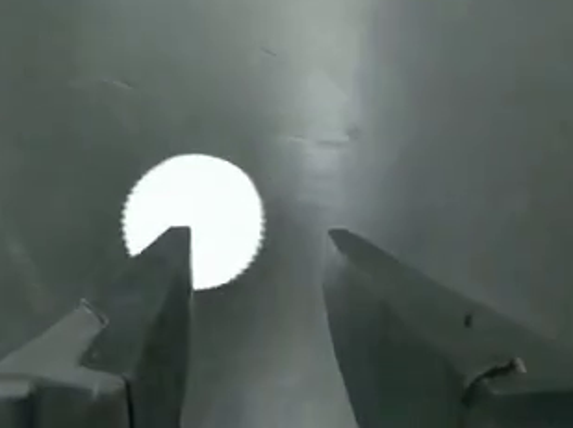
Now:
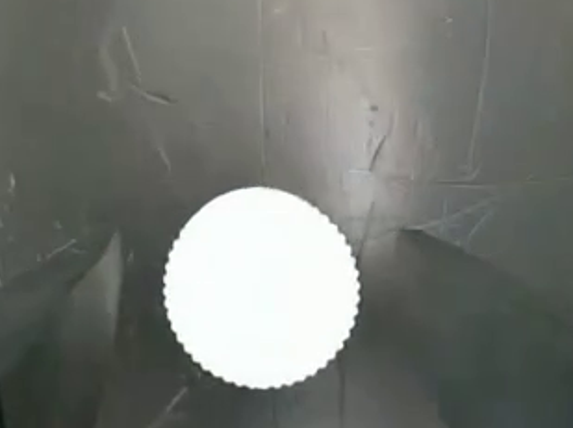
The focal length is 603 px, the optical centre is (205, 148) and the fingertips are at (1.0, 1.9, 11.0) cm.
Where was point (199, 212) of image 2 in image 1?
[151, 171]
